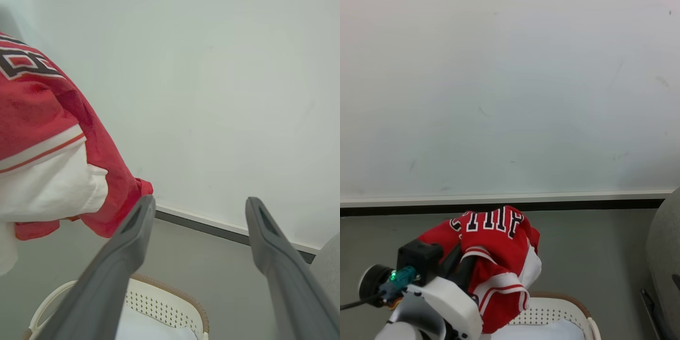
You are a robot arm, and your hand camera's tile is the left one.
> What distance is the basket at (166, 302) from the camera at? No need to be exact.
49 cm
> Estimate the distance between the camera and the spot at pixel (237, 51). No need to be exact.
58 cm
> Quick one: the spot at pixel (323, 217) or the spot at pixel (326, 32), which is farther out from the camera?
the spot at pixel (323, 217)
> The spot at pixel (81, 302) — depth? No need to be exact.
6 cm
